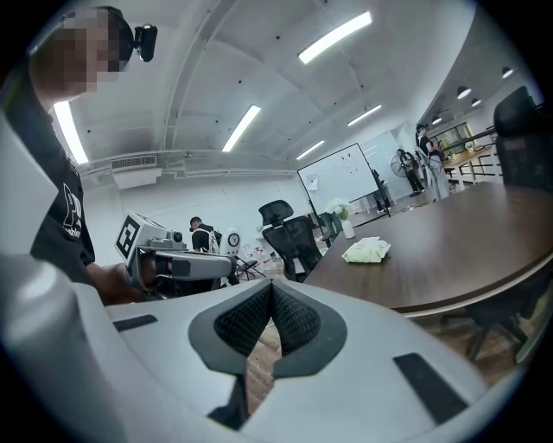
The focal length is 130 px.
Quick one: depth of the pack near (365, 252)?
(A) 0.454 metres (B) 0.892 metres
A
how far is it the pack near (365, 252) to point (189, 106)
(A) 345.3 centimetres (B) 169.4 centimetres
A
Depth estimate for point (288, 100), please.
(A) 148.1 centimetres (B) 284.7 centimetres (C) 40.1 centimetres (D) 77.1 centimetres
B
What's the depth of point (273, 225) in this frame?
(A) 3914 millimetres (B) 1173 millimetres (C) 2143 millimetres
B
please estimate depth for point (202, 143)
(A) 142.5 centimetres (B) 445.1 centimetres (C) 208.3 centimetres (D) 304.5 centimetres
D
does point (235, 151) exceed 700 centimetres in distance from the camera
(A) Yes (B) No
B
